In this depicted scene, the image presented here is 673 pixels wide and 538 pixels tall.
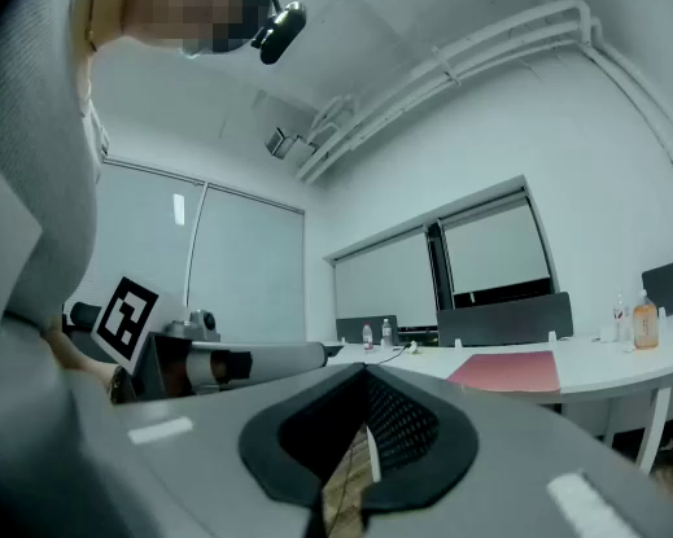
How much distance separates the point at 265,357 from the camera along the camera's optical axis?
130 mm

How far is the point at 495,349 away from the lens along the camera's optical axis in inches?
31.34

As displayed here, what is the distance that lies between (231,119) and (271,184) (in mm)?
1044

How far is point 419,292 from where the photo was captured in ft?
4.905

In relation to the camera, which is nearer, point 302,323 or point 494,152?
point 494,152

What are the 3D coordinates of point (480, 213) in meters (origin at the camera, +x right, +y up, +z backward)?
(1.059, 0.424, -1.191)

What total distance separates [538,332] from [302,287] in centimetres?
206.6

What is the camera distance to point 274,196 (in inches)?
86.05

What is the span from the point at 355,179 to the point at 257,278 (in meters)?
1.508

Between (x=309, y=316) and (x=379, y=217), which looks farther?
(x=309, y=316)

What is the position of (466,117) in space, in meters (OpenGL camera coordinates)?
(1.002, 1.247, -1.128)

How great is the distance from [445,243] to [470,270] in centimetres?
29.8

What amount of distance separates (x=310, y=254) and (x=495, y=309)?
191.4 centimetres

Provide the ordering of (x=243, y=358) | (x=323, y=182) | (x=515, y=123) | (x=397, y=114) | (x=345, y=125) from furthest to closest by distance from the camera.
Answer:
(x=323, y=182) > (x=345, y=125) > (x=397, y=114) > (x=515, y=123) > (x=243, y=358)

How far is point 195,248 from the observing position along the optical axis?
160.2cm

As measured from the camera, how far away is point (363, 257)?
2.049 metres

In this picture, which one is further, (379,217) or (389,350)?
(379,217)

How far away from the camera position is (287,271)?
6.925 feet

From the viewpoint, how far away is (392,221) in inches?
64.34

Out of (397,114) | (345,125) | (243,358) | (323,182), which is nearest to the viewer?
(243,358)

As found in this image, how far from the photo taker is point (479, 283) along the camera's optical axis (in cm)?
116.3

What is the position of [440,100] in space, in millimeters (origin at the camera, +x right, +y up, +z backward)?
(909, 1593, -1323)

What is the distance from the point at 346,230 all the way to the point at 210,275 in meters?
1.415
